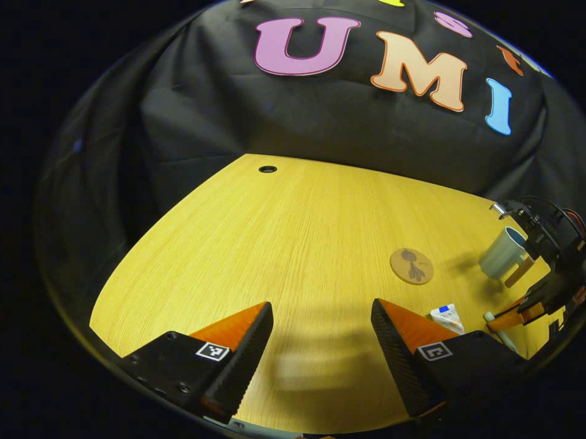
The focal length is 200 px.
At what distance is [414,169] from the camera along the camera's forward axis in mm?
552

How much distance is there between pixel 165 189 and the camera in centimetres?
69.7

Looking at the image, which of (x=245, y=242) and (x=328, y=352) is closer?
(x=328, y=352)

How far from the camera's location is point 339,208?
0.398 m

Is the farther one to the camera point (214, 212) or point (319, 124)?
point (319, 124)

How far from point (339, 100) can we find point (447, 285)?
587mm

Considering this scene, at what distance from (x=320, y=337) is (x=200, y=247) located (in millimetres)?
227

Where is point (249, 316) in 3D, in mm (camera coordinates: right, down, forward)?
(-33, 75, 119)

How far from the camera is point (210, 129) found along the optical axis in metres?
0.553

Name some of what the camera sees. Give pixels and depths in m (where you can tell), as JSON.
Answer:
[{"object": "coaster", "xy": [411, 266], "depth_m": 0.267}, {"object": "toothpaste", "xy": [447, 317], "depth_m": 0.159}, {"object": "cup", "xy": [501, 252]}]

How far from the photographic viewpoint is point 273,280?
0.809ft

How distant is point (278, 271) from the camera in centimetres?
26.0

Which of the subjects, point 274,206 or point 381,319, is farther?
point 274,206

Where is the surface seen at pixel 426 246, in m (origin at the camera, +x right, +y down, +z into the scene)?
(0.253, 0.060, 0.308)

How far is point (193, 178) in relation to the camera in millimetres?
657

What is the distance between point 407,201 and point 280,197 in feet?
1.068

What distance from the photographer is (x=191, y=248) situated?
283 millimetres

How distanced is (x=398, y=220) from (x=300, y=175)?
289mm
